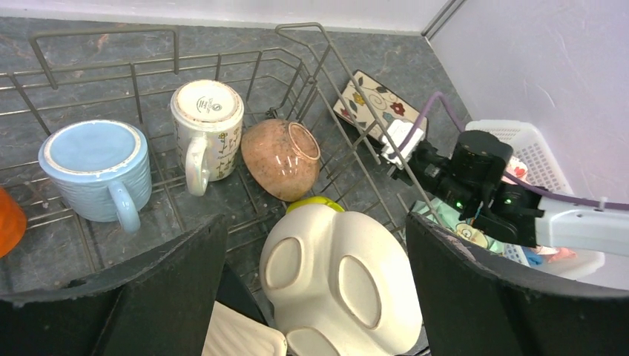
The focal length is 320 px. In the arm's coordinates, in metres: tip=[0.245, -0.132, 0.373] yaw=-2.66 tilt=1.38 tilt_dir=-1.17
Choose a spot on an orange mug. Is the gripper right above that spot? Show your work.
Orange mug: at (12, 214)
Going straight down, the gripper lands at: (220, 303)
Gap right in the image ≈ -0.232 m
Gap up in the image ≈ 0.069 m
Image right, in the arm's axes = (cos(yaw), sin(yaw)) = (cos(-2.66), sin(-2.66)) = (-0.886, -0.463)
Image up, in the arm's axes = (-sin(yaw), cos(yaw)) = (0.463, -0.886)
Move = gap right × image right + gap up × image up = -0.232 × (-0.886, -0.463) + 0.069 × (0.463, -0.886) = (0.237, 0.046) m
Target = tip + move = (0.245, -0.132) + (0.237, 0.046) = (0.482, -0.086) m
Distance to move = √(0.237² + 0.046²) = 0.241 m
Lined up (within 0.02 m)? 0.241 ≥ 0.02, so no
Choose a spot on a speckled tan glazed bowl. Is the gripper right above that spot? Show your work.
Speckled tan glazed bowl: at (278, 144)
Going straight down, the gripper lands at: (220, 303)
Gap right in the image ≈ 0.034 m
Gap up in the image ≈ 0.185 m
Image right, in the arm's axes = (cos(yaw), sin(yaw)) = (cos(-2.66), sin(-2.66)) = (-0.886, -0.463)
Image up, in the arm's axes = (-sin(yaw), cos(yaw)) = (0.463, -0.886)
Move = gap right × image right + gap up × image up = 0.034 × (-0.886, -0.463) + 0.185 × (0.463, -0.886) = (0.056, -0.180) m
Target = tip + move = (0.245, -0.132) + (0.056, -0.180) = (0.301, -0.312) m
Distance to move = √(0.056² + (-0.180)²) = 0.189 m
Lined up (within 0.02 m)? 0.189 ≥ 0.02, so no
